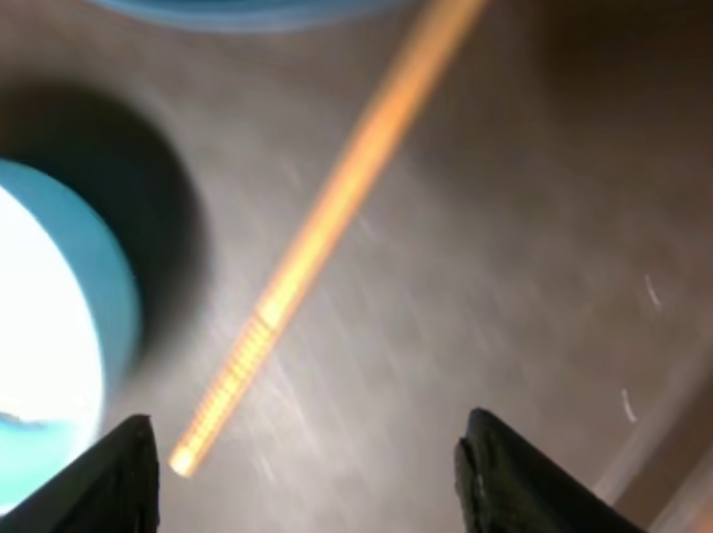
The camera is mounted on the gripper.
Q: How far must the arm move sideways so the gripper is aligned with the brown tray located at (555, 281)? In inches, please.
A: right: 3.0 in
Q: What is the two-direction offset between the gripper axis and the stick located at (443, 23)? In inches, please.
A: right: 1.6 in, up: 2.5 in
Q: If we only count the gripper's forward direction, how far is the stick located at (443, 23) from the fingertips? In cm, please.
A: 10.0 cm
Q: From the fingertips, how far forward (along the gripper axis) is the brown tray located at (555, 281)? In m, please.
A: 0.081 m
